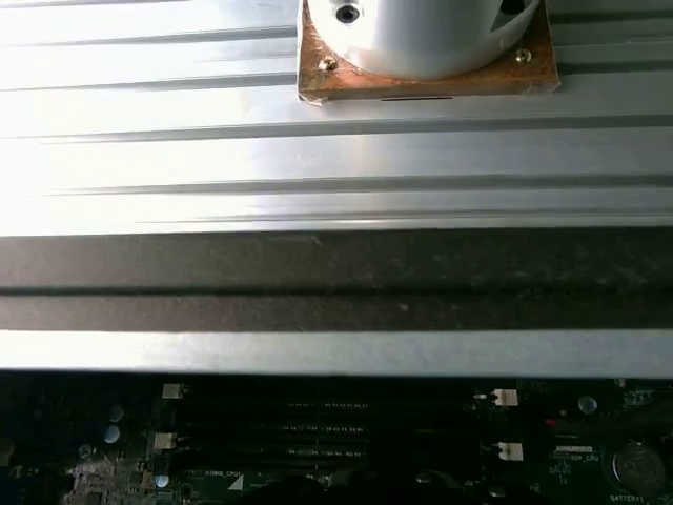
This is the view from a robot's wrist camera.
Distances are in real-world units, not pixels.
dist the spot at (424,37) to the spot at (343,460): 22.3 centimetres
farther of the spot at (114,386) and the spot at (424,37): The spot at (424,37)
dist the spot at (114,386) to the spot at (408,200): 18.3 centimetres
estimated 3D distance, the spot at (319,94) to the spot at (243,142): 5.6 centimetres
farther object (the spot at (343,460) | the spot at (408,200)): The spot at (408,200)
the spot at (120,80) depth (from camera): 28.6 centimetres
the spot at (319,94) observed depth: 26.0 centimetres
